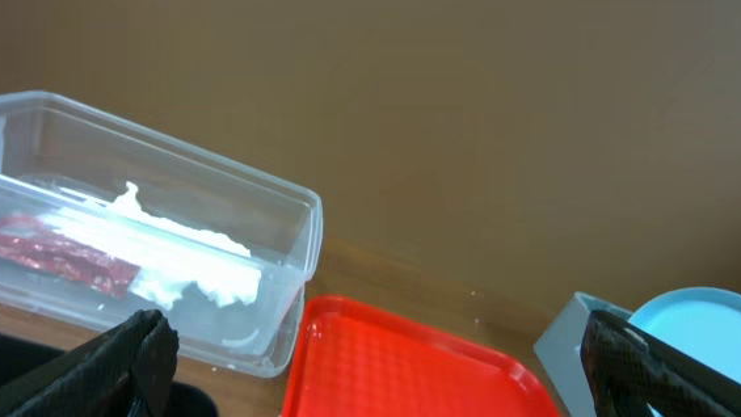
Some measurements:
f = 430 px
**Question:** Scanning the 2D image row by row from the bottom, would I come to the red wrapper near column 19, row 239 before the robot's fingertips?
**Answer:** No.

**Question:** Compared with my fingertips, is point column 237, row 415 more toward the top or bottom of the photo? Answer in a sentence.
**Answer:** Point column 237, row 415 is closer to the bottom edge than the fingertips.

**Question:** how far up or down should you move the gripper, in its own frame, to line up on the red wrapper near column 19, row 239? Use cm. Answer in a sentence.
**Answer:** It's 12.3 centimeters down in the gripper's frame.

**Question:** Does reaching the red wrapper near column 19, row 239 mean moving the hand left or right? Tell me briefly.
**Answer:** Looks like left.

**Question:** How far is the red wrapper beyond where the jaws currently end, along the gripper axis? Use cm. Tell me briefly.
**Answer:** Still 21.9 centimeters.

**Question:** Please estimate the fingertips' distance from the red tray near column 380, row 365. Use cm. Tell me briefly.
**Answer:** My estimate: 37.1 centimeters.

